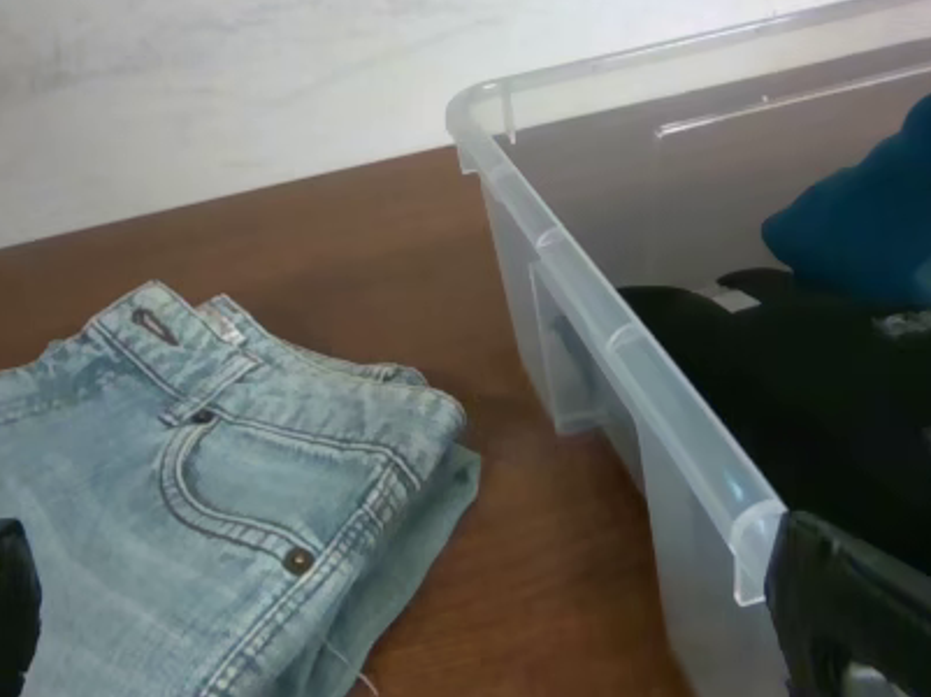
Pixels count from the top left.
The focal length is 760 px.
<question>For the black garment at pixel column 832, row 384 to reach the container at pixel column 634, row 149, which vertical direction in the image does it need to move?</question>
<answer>up</answer>
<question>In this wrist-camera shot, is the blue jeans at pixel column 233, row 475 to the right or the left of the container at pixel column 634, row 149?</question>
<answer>left</answer>
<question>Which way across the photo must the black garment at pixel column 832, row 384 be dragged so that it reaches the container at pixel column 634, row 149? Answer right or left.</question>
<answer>left</answer>
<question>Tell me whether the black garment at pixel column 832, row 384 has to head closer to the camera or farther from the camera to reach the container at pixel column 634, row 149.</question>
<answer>farther</answer>
